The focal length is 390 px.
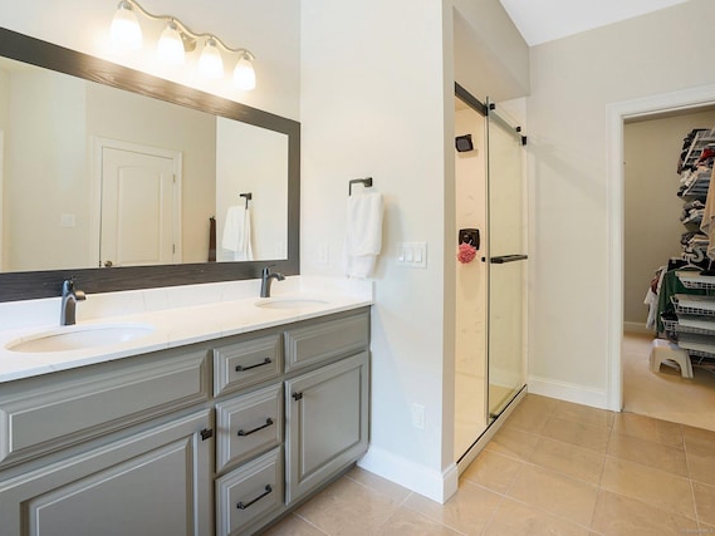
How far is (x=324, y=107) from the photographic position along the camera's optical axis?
84.5 inches

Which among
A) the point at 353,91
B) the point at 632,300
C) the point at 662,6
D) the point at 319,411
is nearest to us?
the point at 319,411

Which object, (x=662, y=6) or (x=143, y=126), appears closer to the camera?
(x=143, y=126)

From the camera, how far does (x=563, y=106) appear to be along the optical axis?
2.85 meters

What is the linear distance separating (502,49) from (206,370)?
2.45 m

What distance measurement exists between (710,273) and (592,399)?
68.4 inches

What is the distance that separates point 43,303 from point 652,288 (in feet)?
17.7

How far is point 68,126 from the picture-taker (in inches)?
55.4

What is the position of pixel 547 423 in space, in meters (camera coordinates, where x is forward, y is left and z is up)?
(2.54, -1.20, -0.99)

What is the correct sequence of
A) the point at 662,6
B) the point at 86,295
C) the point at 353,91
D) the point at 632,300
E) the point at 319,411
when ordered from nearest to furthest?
the point at 86,295 < the point at 319,411 < the point at 353,91 < the point at 662,6 < the point at 632,300

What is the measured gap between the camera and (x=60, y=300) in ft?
4.49

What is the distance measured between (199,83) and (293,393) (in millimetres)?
1454

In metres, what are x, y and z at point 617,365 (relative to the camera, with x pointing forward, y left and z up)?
(2.72, -1.76, -0.66)

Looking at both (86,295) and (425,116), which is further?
(425,116)

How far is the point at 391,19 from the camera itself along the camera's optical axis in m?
1.86

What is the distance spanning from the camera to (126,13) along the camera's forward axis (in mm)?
1449

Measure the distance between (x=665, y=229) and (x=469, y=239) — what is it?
3.37m

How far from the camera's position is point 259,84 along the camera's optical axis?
79.9 inches

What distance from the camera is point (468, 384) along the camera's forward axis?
2.72 metres

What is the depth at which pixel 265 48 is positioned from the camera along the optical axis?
2.04 metres

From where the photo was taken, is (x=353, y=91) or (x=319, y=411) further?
(x=353, y=91)

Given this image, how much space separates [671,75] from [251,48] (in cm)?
254

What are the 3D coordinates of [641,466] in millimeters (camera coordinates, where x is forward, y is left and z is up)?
(2041, -1439, -1008)
